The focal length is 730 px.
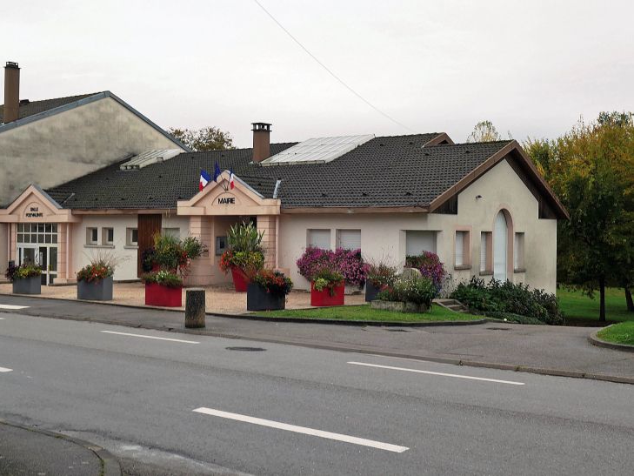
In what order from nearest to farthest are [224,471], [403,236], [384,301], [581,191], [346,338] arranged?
[224,471], [346,338], [384,301], [403,236], [581,191]

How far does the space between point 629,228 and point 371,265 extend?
17.8m

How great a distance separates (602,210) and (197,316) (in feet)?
87.8

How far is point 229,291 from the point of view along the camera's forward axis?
1040 inches

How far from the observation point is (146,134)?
138ft

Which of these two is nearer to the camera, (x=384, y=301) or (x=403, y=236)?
(x=384, y=301)

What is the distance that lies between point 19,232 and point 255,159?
11.7 m

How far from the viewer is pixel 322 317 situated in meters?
17.6

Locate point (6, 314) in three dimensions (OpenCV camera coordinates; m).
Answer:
(-8.07, 1.99, 19.04)

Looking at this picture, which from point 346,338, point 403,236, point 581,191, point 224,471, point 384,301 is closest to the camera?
point 224,471

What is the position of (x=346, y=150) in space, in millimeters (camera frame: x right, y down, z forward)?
(1305, -3840, 32376)

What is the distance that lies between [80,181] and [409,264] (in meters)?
19.9

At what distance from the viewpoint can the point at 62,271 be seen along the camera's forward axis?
107ft

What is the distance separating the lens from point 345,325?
1688 cm

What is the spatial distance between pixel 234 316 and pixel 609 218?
82.1ft

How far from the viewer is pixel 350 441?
22.2ft

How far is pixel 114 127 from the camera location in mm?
39962

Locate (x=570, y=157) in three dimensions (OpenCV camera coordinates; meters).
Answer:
(14.82, -4.67, 42.79)

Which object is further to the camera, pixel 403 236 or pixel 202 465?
pixel 403 236

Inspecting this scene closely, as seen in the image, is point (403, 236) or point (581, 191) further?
point (581, 191)

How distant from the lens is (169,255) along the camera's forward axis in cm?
2634

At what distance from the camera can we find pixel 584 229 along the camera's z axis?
122 feet

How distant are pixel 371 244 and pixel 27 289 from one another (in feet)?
38.9
